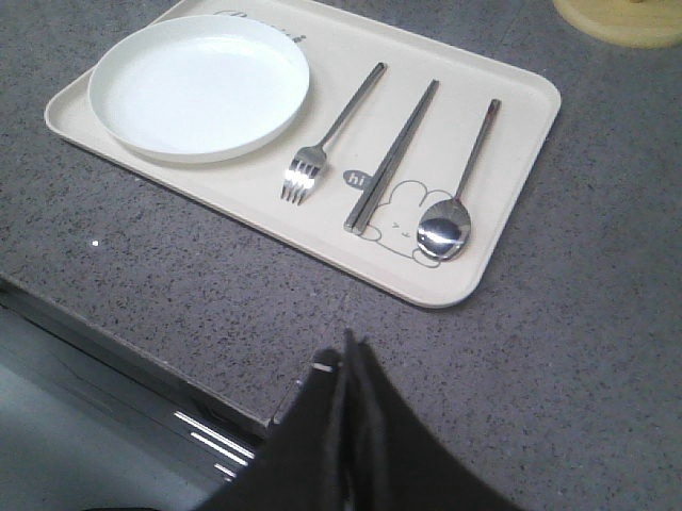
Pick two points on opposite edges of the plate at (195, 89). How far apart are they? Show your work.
Actual size ~ 18.2 cm
Edge pixels: (88, 88), (307, 88)
Apparent size = 307 - 88 = 219 px
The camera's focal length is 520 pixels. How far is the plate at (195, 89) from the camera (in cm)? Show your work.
Distance = focal length * actual size / apparent size = 520 * 18.2 / 219 = 43.2 cm
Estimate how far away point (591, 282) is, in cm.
36.4
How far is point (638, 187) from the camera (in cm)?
41.5
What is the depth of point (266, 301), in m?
0.35
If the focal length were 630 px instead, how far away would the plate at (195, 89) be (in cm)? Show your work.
Distance = focal length * actual size / apparent size = 630 * 18.2 / 219 = 52.4 cm
